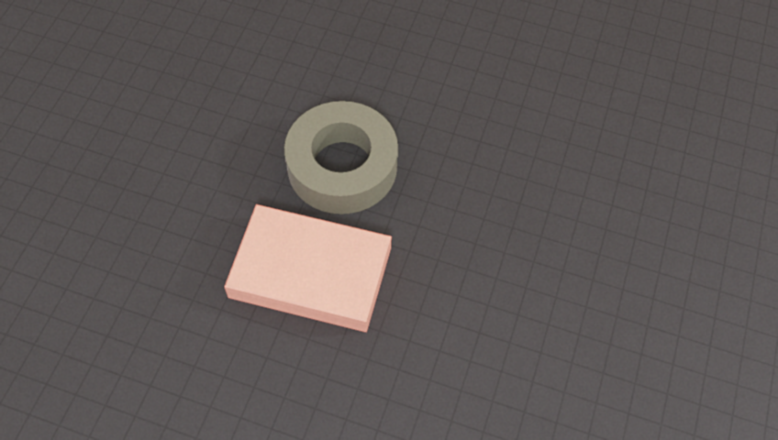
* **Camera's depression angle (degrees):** 61
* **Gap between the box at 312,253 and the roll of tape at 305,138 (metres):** 0.013
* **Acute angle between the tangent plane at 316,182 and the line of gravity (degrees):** 90
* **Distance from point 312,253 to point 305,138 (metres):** 0.067
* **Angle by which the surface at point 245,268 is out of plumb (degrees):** 90
